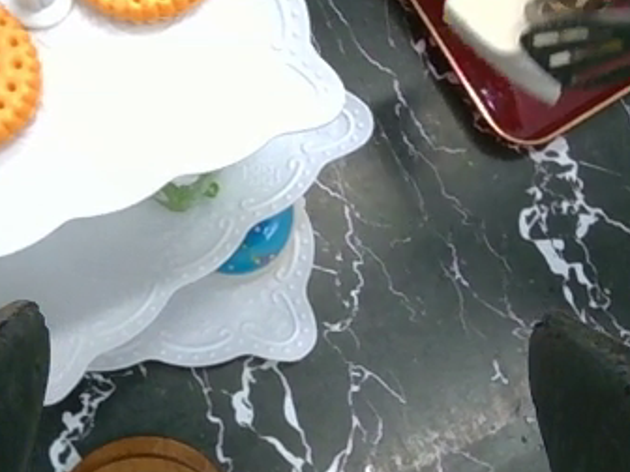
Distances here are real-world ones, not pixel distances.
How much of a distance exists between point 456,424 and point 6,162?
350 millimetres

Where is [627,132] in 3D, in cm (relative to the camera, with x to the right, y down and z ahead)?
(20.9, -7.0, 54.6)

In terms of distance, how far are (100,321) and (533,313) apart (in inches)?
11.43

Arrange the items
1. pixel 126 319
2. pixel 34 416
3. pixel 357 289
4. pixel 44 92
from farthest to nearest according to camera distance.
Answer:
pixel 357 289
pixel 126 319
pixel 44 92
pixel 34 416

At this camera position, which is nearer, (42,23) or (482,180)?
(42,23)

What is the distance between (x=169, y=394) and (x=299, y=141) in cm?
19.3

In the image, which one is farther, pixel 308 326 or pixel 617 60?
pixel 308 326

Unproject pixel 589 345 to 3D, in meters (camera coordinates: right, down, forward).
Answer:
(0.041, 0.016, 0.121)

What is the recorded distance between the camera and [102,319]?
34.3 centimetres

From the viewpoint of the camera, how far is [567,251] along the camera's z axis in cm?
52.8

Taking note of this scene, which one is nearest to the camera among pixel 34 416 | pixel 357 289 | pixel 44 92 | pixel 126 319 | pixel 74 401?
pixel 34 416

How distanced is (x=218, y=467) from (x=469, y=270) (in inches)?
7.73

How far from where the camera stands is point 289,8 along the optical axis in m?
0.247

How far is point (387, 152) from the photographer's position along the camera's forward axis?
52.0cm

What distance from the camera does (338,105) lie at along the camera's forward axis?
24.3 cm

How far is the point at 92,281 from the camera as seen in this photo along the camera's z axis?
34.7cm

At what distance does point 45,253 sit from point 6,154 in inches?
4.70

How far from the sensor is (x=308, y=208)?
50.7 centimetres

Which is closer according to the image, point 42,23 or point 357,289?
point 42,23

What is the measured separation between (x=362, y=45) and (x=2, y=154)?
33.2cm

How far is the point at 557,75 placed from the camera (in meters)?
0.390

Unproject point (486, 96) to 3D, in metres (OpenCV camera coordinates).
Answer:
(0.112, -0.091, 0.531)

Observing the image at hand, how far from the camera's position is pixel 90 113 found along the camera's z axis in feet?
0.789
